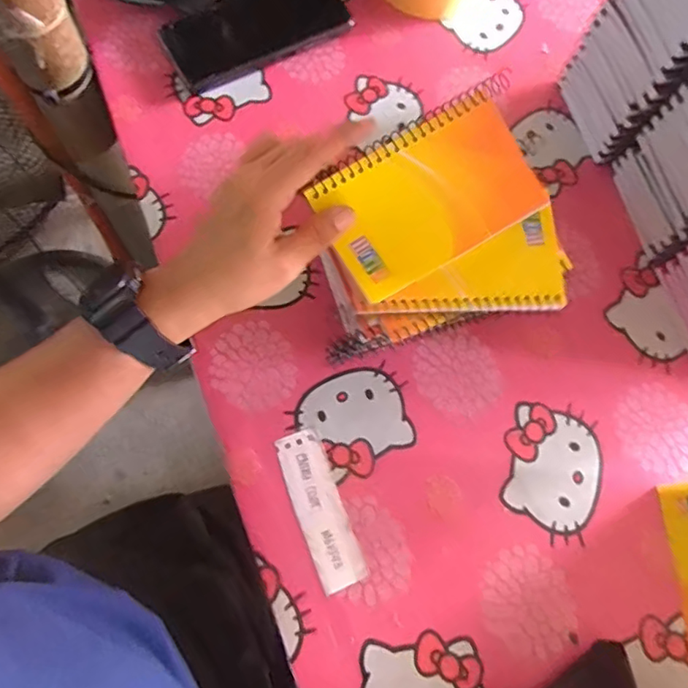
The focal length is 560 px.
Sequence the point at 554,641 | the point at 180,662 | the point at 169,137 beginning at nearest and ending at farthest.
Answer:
the point at 180,662 → the point at 554,641 → the point at 169,137

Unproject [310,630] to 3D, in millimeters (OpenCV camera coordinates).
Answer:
(-21, 184, 362)

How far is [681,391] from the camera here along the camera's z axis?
1.391 ft

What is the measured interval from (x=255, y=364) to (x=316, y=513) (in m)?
0.116

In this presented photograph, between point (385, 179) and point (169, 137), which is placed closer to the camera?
point (385, 179)

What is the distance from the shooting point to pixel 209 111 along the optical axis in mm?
483

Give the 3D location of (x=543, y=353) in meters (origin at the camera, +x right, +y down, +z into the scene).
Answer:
(0.152, 0.007, 0.429)

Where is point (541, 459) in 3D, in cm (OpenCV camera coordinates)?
(14.1, 8.2, 40.3)

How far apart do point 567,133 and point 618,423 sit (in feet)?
0.844

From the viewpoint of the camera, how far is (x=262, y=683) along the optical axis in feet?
1.393

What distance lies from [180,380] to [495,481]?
1073mm

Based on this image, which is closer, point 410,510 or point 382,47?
point 410,510

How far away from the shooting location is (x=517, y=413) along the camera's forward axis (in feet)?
1.355

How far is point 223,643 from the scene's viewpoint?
1.372 feet

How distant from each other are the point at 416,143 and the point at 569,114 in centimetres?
24.1

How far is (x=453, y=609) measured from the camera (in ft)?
1.214

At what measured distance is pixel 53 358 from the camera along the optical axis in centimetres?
32.5

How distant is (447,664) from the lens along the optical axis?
359 mm

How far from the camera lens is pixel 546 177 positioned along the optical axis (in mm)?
480

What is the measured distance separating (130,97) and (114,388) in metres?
0.290

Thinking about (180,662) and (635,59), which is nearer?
(180,662)

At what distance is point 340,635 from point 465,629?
81mm

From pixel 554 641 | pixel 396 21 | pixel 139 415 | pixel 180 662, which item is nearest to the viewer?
pixel 180 662
